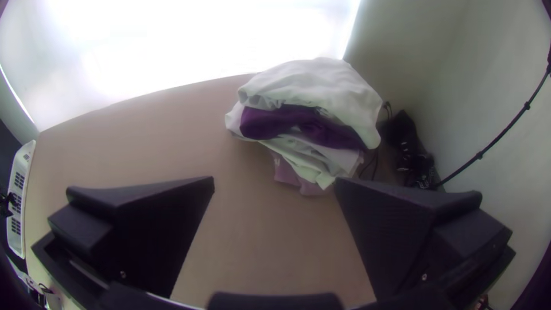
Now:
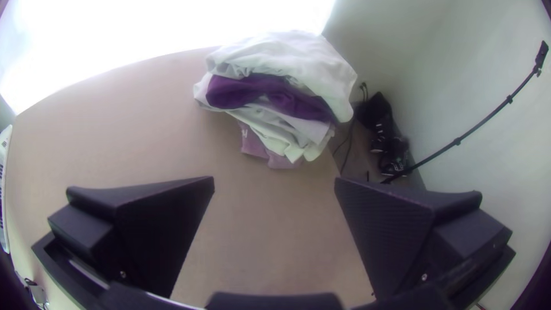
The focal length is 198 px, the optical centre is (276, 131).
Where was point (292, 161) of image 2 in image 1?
[323, 188]
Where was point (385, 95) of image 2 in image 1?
[409, 112]
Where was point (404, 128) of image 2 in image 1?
[429, 145]
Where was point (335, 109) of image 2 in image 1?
[364, 137]
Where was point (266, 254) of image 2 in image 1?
[297, 276]
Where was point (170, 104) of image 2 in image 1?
[202, 132]
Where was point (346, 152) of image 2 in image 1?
[372, 173]
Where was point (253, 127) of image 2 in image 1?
[286, 156]
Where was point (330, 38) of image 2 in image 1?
[353, 62]
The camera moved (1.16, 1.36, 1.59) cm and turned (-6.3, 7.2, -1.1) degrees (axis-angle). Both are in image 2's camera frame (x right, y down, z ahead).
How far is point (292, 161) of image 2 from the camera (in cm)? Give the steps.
Same point in image 1: (323, 188)
Lens distortion: small
Corrected for the turn = (323, 188) rotated by (6.3, -7.2, 1.1) degrees = (296, 165)
Parallax in x = 296 - 292 = 4 px, too small to triangulate
Depth by eye: about 36.1 cm
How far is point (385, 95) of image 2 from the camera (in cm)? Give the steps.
Same point in image 1: (409, 112)
Lens distortion: too large to triangulate
Depth by eye: about 156.2 cm
